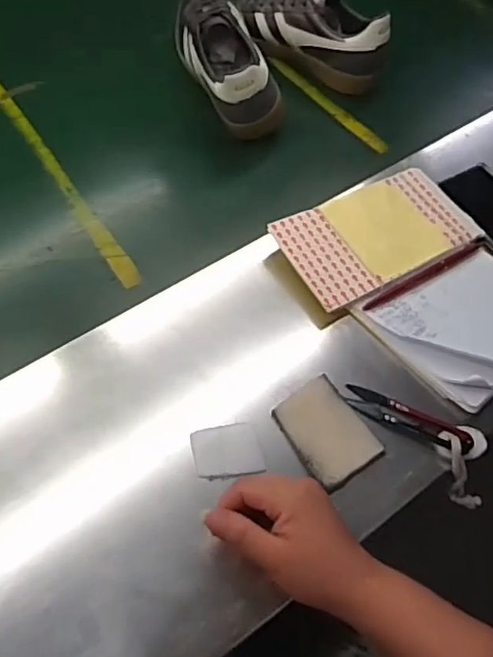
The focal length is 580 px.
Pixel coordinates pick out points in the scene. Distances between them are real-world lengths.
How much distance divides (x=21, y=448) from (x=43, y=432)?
48 millimetres

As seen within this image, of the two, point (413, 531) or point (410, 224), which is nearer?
point (410, 224)

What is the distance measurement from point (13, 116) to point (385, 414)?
547mm

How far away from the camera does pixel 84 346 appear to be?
3.672 ft

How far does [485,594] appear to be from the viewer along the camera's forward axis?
1.14 m

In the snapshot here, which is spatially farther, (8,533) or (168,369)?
(168,369)

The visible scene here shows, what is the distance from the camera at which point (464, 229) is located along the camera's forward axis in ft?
1.93

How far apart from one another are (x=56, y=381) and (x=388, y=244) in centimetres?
75.4

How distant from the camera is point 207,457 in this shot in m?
0.47

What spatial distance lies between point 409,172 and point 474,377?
0.23m

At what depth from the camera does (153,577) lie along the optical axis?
0.44m

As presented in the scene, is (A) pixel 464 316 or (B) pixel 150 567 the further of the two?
(A) pixel 464 316

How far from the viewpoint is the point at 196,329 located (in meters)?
1.16

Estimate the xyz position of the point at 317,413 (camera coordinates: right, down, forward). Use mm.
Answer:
(56, 67, 486)

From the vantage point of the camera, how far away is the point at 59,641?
41.0 centimetres

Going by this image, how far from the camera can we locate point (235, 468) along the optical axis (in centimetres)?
46.5

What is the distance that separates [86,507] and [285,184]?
681mm

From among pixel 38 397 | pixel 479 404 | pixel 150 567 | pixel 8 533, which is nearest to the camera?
pixel 150 567

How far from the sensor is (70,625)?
0.42 m

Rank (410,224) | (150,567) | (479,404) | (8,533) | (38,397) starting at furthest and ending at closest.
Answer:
(38,397)
(8,533)
(410,224)
(479,404)
(150,567)

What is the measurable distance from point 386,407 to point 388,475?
5.4 cm

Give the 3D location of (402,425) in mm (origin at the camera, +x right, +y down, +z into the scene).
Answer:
(126, 77, 496)

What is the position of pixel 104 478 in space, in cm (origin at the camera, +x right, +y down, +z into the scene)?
(-26.2, 27.2, 107.7)
